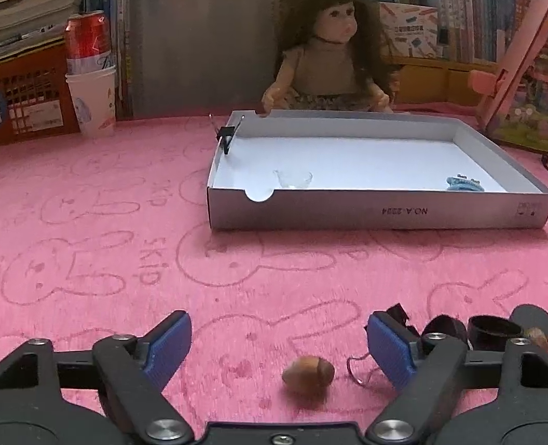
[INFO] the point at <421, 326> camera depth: 208 millimeters
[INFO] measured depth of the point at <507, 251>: 268 millimeters
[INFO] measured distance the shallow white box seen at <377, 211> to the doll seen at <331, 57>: 326 millimeters
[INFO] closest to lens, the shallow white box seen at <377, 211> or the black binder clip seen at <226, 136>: the shallow white box
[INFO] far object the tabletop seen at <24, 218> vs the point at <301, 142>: the point at <301, 142>
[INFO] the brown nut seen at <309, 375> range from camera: 164 millimeters
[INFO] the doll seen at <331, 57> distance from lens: 517 millimeters
